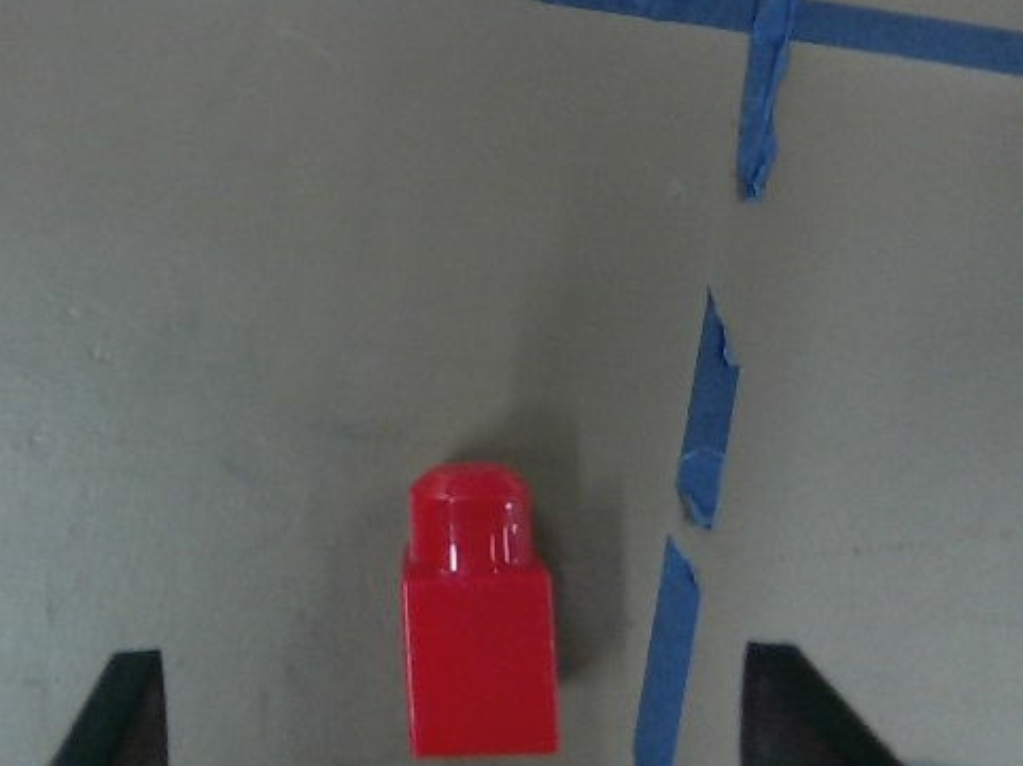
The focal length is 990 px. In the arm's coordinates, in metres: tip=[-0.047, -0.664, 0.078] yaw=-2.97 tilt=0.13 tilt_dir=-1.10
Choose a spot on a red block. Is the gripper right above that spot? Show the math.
Red block: pixel (478, 639)
Where the gripper would land: (442, 599)
Error right in the picture ≈ 0.008 m
Error up in the picture ≈ -0.008 m
Picture right, in the arm's axes = (cos(yaw), sin(yaw)) = (cos(-2.97), sin(-2.97)) = (-0.985, -0.171)
Picture up, in the arm's axes = (-sin(yaw), cos(yaw)) = (0.171, -0.985)
Move = error right × picture right + error up × picture up = 0.008 × (-0.985, -0.171) + (-0.008) × (0.171, -0.985) = (-0.009, 0.007) m
Goal = tip + move = (-0.047, -0.664) + (-0.009, 0.007) = (-0.056, -0.657) m
Distance to move = √((-0.009)² + 0.007²) = 0.011 m
Lined up (within 0.02 m)? 0.011 < 0.02, so yes
